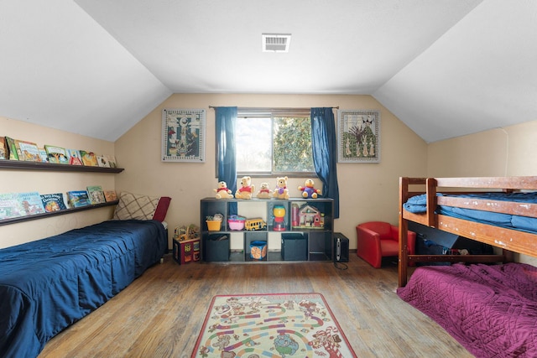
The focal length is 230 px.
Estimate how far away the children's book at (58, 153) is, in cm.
254.7
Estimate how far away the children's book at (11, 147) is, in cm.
209.2
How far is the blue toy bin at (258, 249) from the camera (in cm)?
315.6
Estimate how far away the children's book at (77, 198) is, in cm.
280.9
